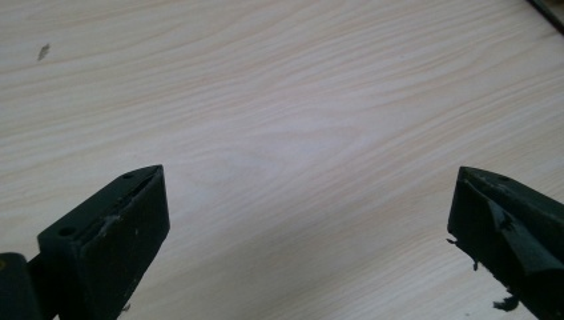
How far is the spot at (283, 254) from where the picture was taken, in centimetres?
Roughly 16.5 cm.
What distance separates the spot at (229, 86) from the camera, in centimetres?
Its depth is about 20.9 cm.
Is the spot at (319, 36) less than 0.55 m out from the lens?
yes
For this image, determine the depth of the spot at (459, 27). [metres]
I'd estimate 0.247 m.
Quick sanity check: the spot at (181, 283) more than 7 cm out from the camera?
yes
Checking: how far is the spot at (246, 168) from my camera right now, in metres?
The spot at (246, 168) sits about 0.184 m away.
